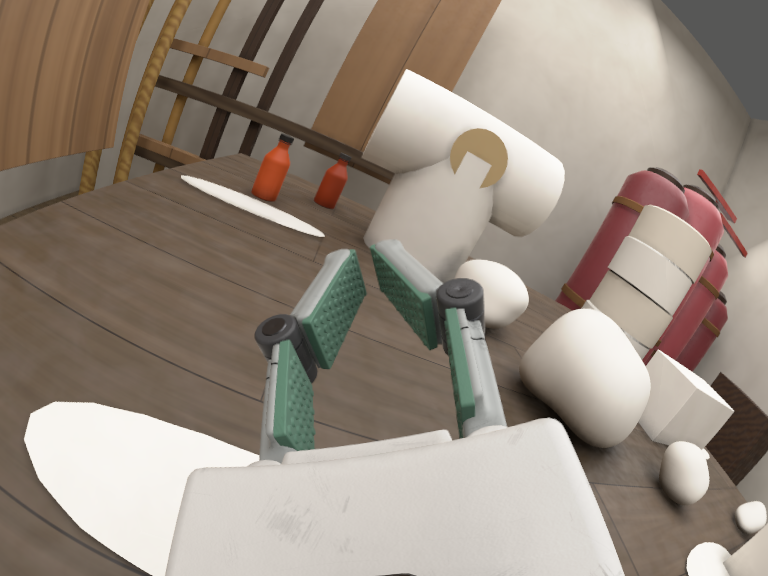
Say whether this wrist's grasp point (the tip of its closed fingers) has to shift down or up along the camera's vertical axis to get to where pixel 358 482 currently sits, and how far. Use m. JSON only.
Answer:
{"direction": "down", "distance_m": 0.037}

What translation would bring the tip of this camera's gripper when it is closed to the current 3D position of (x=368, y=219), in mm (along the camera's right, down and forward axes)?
(-42, -210, 952)

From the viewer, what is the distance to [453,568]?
0.130ft

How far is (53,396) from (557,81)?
7.714 ft

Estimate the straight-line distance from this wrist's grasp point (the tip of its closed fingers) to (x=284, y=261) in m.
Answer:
0.438

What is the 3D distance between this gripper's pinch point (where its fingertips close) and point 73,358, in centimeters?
26.1

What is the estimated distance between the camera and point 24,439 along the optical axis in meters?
0.134

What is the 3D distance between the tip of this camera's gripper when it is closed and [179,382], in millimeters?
213

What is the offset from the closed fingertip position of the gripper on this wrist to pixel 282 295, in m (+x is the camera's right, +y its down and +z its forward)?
(-0.130, 0.014, 0.314)

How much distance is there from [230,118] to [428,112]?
60.10 inches

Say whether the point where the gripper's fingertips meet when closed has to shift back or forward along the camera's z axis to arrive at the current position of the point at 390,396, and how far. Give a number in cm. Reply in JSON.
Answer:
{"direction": "forward", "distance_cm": 23.1}

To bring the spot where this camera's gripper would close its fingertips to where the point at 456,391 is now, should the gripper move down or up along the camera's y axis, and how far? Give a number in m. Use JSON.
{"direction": "down", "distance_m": 0.030}

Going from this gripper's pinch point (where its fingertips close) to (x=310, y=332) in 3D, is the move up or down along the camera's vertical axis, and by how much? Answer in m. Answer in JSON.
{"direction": "down", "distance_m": 0.020}

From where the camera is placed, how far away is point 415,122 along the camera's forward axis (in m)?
0.677

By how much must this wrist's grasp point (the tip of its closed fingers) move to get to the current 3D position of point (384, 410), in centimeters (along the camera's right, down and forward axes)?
(0.7, 13.3, 20.5)

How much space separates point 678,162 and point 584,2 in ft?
4.273

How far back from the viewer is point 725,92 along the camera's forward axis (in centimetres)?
161.6

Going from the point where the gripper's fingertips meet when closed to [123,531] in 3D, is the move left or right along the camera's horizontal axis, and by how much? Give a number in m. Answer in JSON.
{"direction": "left", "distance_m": 0.144}

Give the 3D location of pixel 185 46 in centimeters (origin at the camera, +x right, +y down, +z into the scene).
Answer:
(-90.4, -110.0, 120.4)

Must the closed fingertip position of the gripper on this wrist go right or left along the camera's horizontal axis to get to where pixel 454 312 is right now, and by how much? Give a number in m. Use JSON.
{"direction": "right", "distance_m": 0.028}
